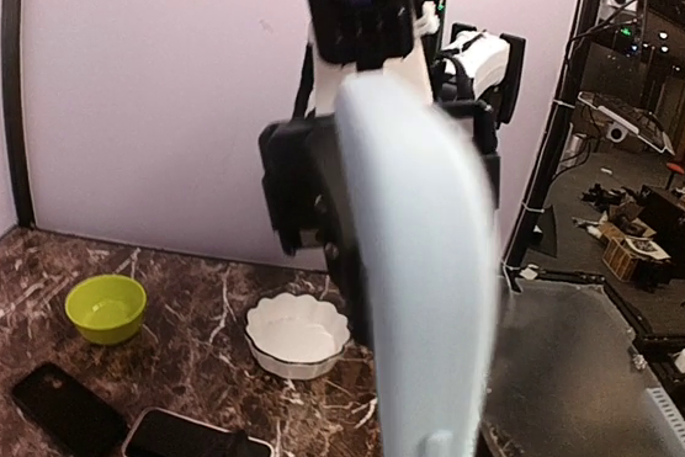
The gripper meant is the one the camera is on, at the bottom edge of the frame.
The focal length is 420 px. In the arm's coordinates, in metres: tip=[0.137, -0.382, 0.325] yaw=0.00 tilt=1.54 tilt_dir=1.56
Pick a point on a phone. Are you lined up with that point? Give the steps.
Phone: at (77, 419)
Spot straight below the gripper: (363, 451)
Offset right in the picture: about -0.262 m
Offset up in the picture: about 0.177 m
Picture right, in the arm's axes = (cos(yaw), sin(yaw)) = (cos(0.00), sin(0.00)) = (1.000, 0.000)
Picture up, in the arm's axes = (-sin(yaw), cos(yaw)) = (0.000, 1.000)
Move = offset right * picture right + offset up * picture up = -0.262 * (1.000, 0.000) + 0.177 * (0.000, 1.000) = (-0.262, 0.177) m
Goal = tip + move = (0.137, -0.382) + (-0.262, 0.177) = (-0.125, -0.205) m
Distance to move = sqrt((-0.262)^2 + 0.177^2) = 0.316 m
Lined up (within 0.02 m)? 0.316 >= 0.02, so no
